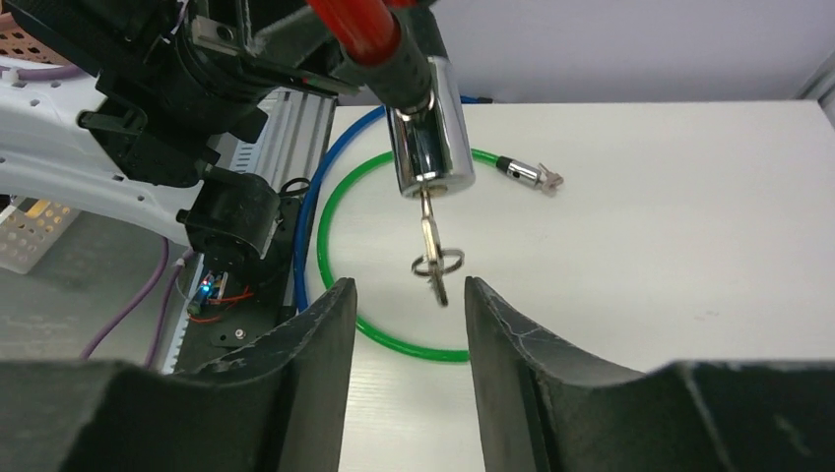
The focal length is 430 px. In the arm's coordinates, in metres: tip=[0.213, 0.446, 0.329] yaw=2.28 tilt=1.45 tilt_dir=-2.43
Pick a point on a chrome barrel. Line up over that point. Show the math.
Chrome barrel: pixel (429, 133)
Where the gripper would land: (422, 425)
Error right in the image: about 0.007 m
Error up in the image: about 0.025 m
Image right, in the arm's axes = (cos(yaw), sin(yaw)) = (cos(2.28), sin(2.28)) = (-0.651, 0.759)
Image up, in the arm's axes = (-sin(yaw), cos(yaw)) = (-0.759, -0.651)
Move = error right * image right + error up * image up = 0.007 * (-0.651, 0.759) + 0.025 * (-0.759, -0.651) = (-0.024, -0.011) m
New position = tip + move = (0.213, 0.446) + (-0.024, -0.011) = (0.189, 0.435) m
Distance to move = sqrt((-0.024)^2 + (-0.011)^2) = 0.026 m
Lined up already (within 0.02 m)? 0.026 >= 0.02, so no
